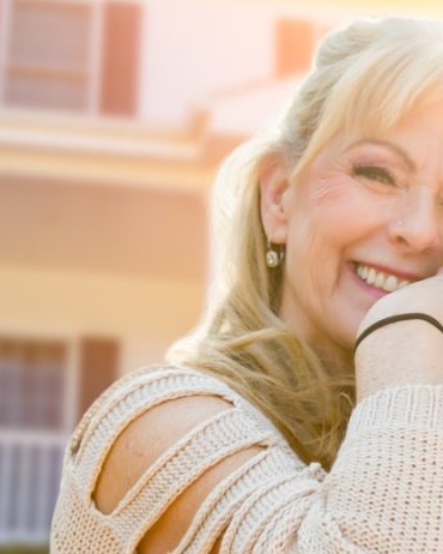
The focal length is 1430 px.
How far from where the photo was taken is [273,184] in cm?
290

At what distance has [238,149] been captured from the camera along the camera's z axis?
10.3 feet

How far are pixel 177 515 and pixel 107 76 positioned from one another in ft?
46.8

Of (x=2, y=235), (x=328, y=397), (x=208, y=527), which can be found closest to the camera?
(x=208, y=527)

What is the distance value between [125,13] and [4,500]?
5.71m

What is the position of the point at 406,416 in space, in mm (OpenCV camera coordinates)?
(244, 184, 1875)

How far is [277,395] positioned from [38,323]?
13311mm

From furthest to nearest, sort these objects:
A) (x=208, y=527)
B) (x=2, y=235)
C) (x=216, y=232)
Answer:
(x=2, y=235) → (x=216, y=232) → (x=208, y=527)

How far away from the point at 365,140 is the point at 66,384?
1318cm

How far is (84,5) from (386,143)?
46.6ft

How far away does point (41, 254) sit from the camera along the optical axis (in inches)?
596

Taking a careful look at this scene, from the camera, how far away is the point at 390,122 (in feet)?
8.52

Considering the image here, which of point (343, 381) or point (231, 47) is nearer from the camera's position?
point (343, 381)

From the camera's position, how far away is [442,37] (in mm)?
2672

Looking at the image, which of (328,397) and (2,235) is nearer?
(328,397)

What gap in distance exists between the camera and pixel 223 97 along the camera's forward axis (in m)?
12.3

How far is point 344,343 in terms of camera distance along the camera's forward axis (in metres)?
2.68

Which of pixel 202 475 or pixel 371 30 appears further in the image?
pixel 371 30

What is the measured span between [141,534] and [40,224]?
488 inches

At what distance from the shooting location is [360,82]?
2.63m

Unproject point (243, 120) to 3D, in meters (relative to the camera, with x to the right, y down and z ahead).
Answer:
(0.19, -1.32, 12.27)

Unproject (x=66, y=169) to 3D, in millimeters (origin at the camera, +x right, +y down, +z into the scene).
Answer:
(-1380, -953, 13028)

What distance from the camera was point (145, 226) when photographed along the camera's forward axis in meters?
14.2
